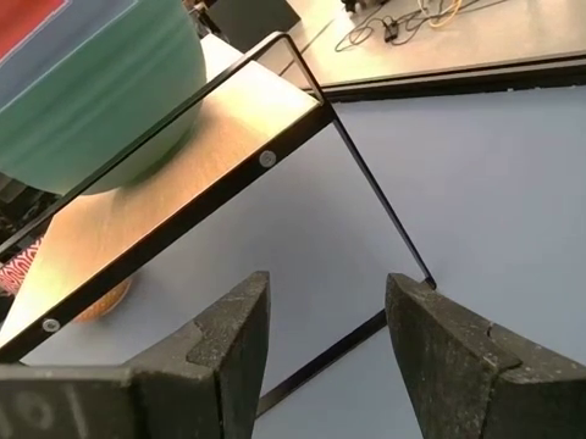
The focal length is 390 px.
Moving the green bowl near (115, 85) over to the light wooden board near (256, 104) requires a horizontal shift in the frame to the right.
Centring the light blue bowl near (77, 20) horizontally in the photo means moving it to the right.
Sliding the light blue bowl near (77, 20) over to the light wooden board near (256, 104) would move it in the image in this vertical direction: down.
